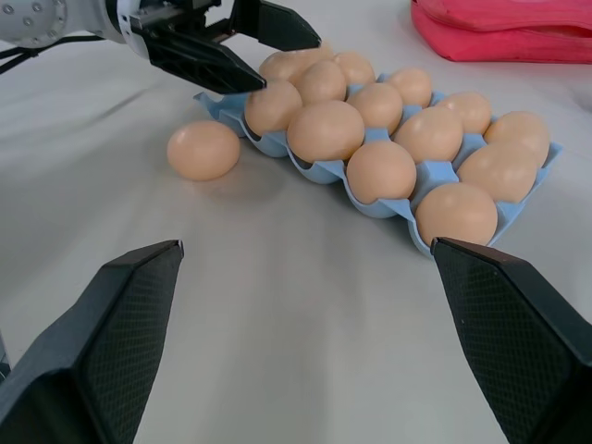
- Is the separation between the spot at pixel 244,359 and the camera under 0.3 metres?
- Yes.
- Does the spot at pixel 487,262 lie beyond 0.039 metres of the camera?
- Yes.
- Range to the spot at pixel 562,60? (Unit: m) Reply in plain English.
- The camera is separated from the spot at pixel 562,60 by 0.453 metres.
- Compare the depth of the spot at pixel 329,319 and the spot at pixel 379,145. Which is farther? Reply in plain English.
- Given the spot at pixel 329,319 and the spot at pixel 379,145, the farther one from the lens is the spot at pixel 379,145.
